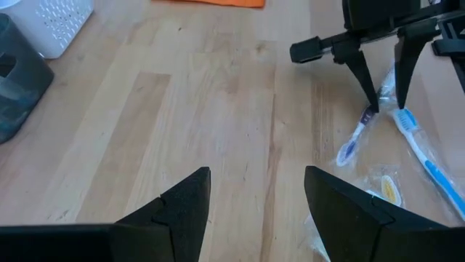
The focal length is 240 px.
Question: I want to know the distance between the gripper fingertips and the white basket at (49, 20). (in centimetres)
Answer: 36.8 centimetres

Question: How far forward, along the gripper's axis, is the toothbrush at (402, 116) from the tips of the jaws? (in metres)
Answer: 0.160 metres

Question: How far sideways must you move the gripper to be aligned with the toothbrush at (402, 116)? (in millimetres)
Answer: 181 millimetres right

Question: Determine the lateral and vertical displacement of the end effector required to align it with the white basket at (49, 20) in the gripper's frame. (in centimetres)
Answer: 25.9 centimetres left; 9.1 centimetres up

